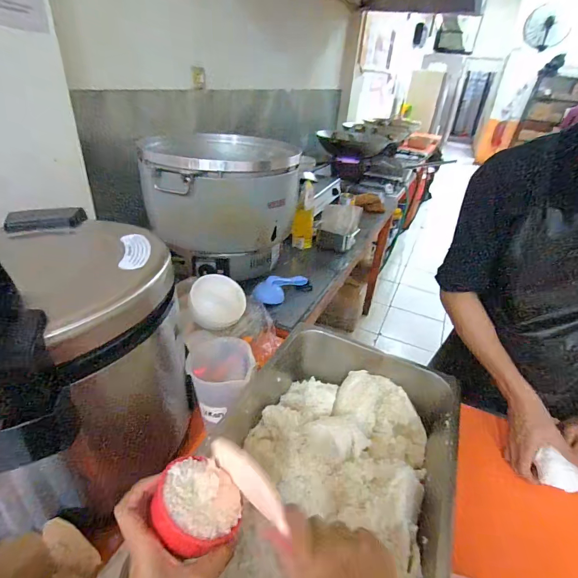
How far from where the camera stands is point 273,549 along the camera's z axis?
47.8 cm

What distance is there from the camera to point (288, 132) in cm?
242.6

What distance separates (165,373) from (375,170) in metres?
2.197

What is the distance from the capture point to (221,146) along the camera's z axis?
1.141 metres

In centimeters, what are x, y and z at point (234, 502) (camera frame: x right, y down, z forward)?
(-5.5, 21.6, 35.2)

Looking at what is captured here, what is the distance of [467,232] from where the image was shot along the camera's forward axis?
0.747m

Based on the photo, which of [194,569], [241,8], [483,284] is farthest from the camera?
[241,8]

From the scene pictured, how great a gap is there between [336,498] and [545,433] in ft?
1.314

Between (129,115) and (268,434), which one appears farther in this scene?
(129,115)

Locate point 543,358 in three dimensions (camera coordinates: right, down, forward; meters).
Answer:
(0.514, 0.141, 0.701)

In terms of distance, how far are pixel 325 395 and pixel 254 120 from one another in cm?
182.0

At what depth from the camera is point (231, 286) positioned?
81.6 centimetres

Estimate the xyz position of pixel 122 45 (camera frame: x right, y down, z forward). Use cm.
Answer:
(-55.0, -80.4, 114.5)

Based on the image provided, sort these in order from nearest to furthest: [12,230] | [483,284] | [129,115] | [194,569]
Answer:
1. [194,569]
2. [12,230]
3. [483,284]
4. [129,115]

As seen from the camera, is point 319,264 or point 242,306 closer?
point 242,306

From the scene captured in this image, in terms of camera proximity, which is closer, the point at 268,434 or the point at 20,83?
the point at 268,434

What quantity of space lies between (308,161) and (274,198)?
0.914 metres

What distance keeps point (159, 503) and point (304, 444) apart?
0.294 meters

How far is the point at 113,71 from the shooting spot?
3.685 ft

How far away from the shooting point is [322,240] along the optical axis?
1389 millimetres

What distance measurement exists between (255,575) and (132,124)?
4.422 ft

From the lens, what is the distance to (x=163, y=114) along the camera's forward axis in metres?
1.387

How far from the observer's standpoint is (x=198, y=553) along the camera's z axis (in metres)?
0.305
